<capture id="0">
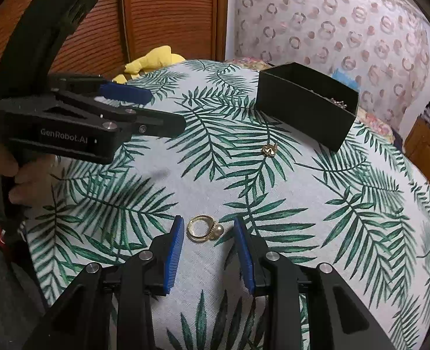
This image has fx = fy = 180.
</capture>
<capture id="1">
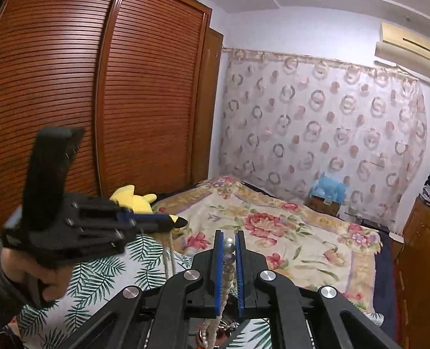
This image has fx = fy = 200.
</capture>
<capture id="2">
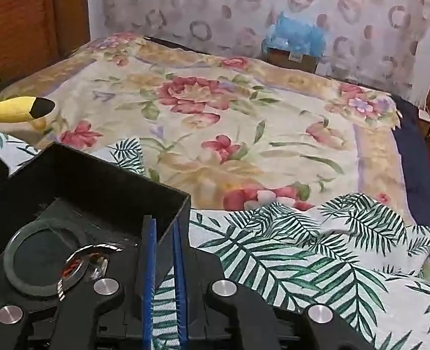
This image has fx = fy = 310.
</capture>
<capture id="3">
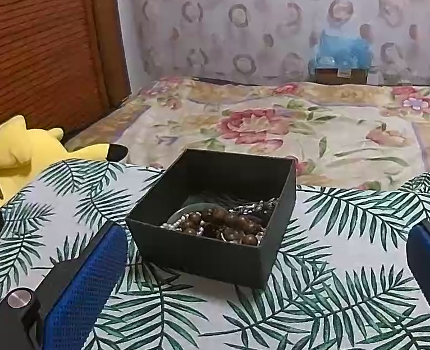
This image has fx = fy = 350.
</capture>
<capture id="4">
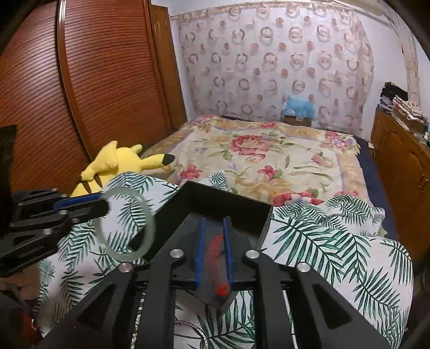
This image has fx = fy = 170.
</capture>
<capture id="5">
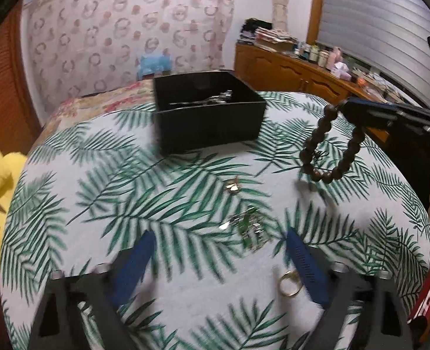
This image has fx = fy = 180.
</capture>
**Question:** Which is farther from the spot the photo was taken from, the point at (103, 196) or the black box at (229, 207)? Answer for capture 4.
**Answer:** black box at (229, 207)

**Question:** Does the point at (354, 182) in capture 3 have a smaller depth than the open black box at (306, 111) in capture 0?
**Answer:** No.

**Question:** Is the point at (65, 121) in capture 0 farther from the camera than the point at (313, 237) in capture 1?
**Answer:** No.

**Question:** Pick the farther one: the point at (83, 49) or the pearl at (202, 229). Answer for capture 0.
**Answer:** point at (83, 49)

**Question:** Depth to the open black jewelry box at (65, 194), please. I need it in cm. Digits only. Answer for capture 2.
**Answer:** 24.7

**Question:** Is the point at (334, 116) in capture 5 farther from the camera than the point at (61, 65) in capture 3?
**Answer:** No.

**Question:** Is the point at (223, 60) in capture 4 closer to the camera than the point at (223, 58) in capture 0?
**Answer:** Yes.

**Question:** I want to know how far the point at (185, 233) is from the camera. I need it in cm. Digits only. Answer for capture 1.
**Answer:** 96.9

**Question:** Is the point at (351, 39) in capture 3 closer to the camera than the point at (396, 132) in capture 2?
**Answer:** No.

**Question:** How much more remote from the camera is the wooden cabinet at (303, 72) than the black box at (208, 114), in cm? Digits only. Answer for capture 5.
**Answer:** 98.6

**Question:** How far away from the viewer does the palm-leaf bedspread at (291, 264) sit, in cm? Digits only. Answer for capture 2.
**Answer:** 23.4

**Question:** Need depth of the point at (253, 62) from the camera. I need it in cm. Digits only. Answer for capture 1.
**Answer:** 194.9

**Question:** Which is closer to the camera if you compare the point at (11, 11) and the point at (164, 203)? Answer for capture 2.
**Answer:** point at (164, 203)

